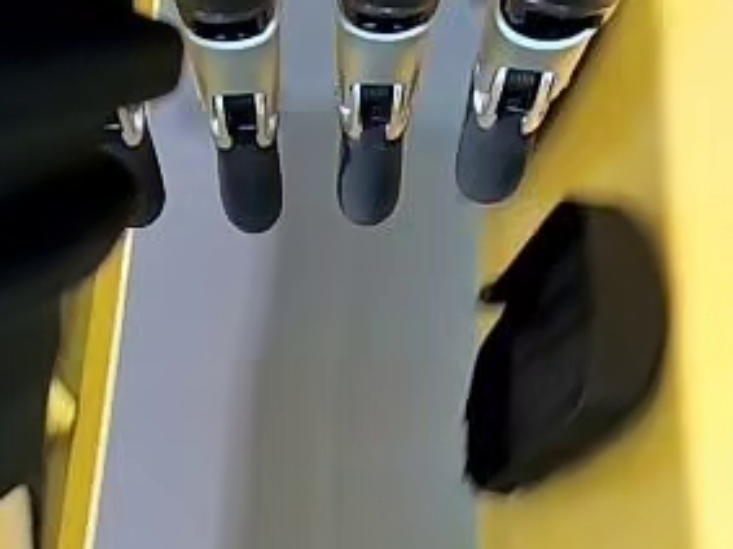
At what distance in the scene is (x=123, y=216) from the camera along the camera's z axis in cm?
6.8

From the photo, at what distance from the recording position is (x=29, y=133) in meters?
0.057

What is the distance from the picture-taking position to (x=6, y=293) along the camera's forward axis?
59 millimetres

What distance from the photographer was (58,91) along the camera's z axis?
0.187 feet

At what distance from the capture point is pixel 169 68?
67 millimetres

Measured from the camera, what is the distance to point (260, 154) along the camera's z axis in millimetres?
186
